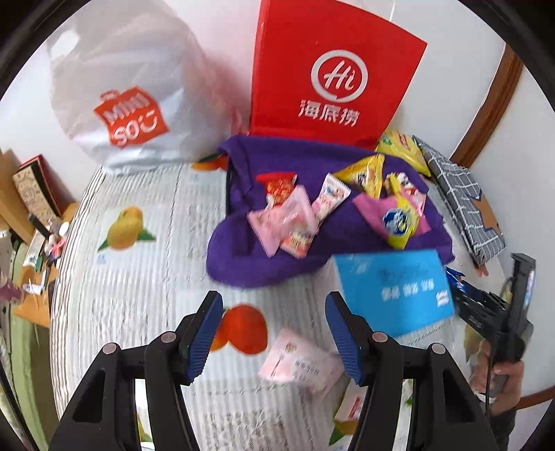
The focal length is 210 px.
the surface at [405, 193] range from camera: 26.6 cm
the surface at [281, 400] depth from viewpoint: 16.3 cm
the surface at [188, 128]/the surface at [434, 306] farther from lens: the surface at [188, 128]
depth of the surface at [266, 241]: 22.8 cm
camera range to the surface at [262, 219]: 23.3 cm
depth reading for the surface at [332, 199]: 25.3 cm
